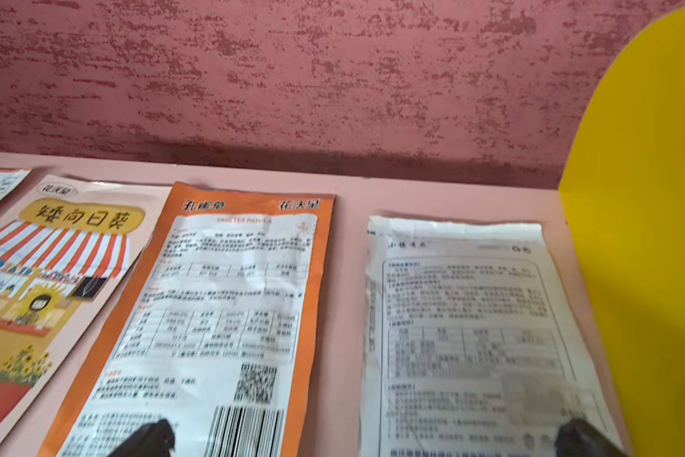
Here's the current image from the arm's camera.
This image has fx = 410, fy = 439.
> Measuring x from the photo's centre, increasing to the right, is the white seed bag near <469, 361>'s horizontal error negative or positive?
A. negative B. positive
B
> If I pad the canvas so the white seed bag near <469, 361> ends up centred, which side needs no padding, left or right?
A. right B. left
B
